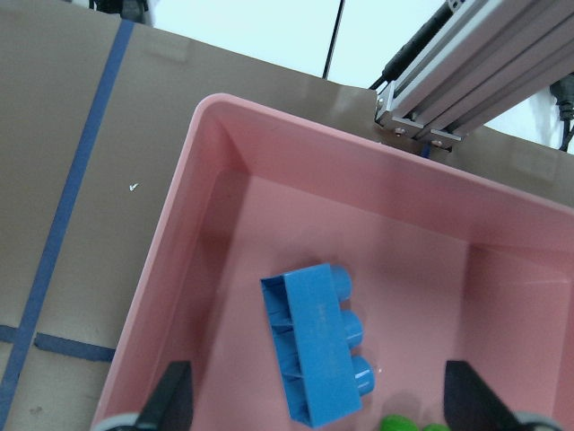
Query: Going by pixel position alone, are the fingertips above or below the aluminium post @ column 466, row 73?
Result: below
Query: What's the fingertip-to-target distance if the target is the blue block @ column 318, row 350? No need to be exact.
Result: approx. 4 in
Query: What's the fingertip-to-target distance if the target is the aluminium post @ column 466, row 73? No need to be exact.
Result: approx. 7 in
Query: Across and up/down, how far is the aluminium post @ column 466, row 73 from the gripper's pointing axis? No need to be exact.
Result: 4 in right / 5 in up
